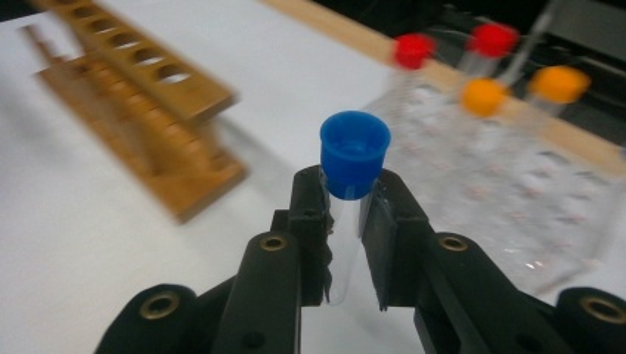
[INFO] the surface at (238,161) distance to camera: 26 centimetres.
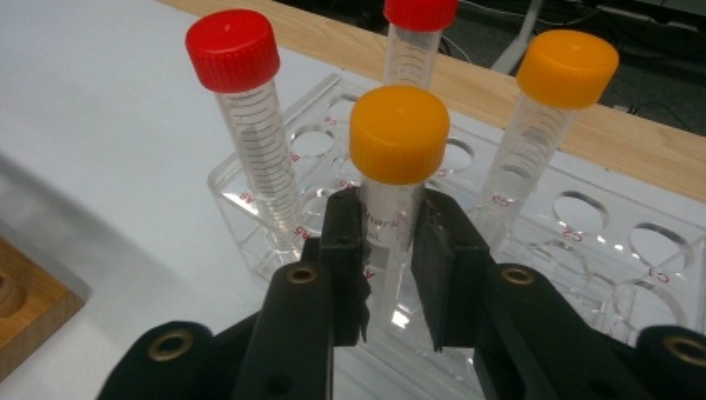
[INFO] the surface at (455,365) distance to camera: 16 centimetres.
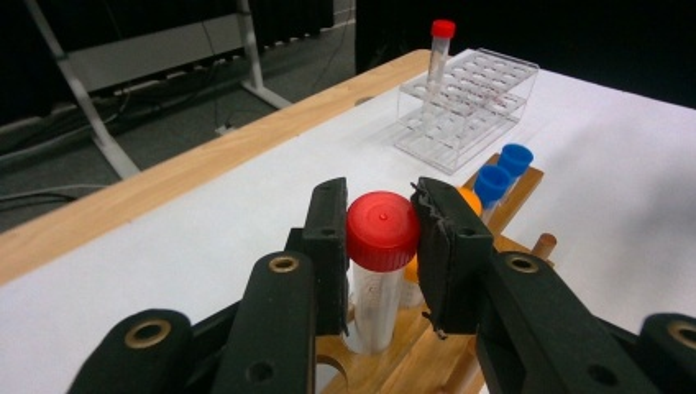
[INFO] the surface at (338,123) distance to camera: 45 centimetres.
